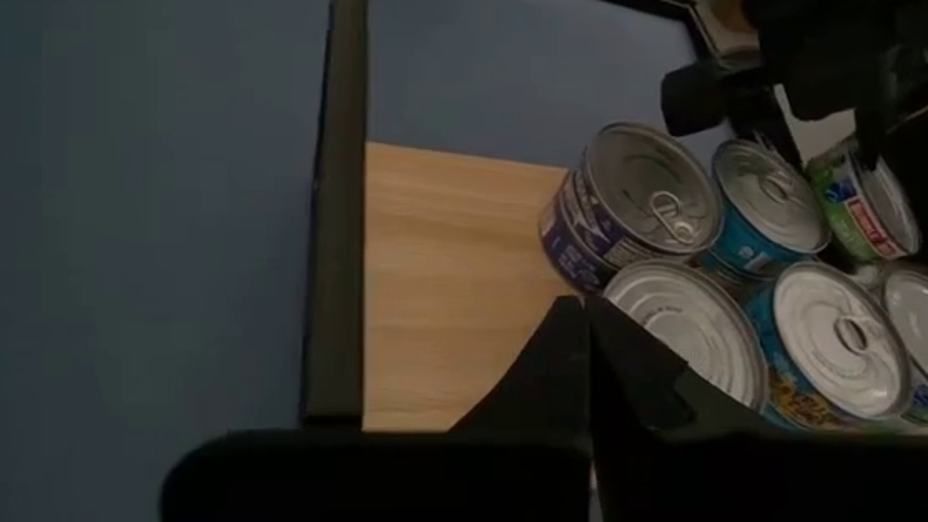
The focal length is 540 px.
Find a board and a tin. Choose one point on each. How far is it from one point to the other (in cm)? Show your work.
Board: pixel (438, 290), depth ≈ 27.7 cm
Tin: pixel (855, 208), depth ≈ 32.8 cm
Difference in the image plane ≈ 25.0 cm
Depth difference = 32.8 - 27.7 = 5.1 cm
Distance = √(difference in the image plane² + depth difference²) = √(25.0² + 5.1²) = 25.5 cm
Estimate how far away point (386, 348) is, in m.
0.25
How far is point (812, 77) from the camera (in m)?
0.30
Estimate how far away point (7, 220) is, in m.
0.26
